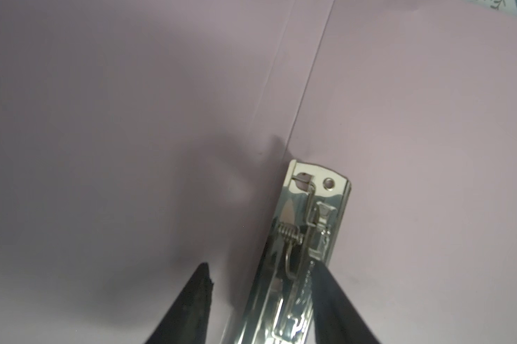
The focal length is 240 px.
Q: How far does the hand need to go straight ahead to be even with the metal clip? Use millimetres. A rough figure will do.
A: 32 millimetres
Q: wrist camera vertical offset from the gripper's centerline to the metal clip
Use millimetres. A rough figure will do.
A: 14 millimetres up
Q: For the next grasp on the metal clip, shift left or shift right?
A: right
